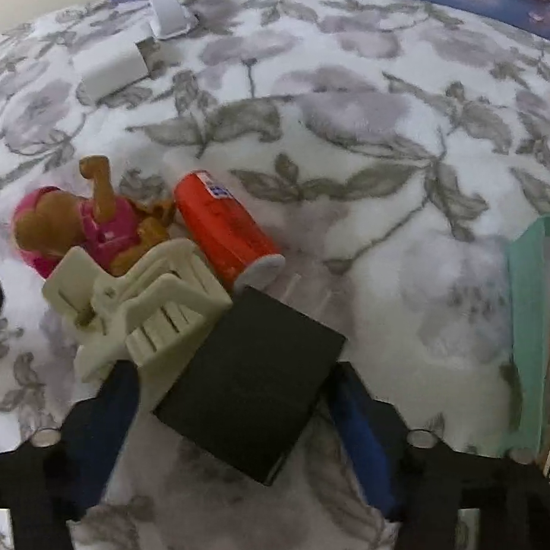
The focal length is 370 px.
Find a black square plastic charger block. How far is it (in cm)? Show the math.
Pixel: (245, 399)
Opposite edges: (198, 349), (310, 414)
Span in the image = sqrt((310 - 198)^2 + (414 - 349)^2) = 129 px
Actual span ≈ 3.8 cm
Distance = focal length * actual span / span in the image = 370 * 3.8 / 129 = 10.9 cm
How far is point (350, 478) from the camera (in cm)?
10.8
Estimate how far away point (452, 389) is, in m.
0.113
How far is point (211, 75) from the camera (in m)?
0.198
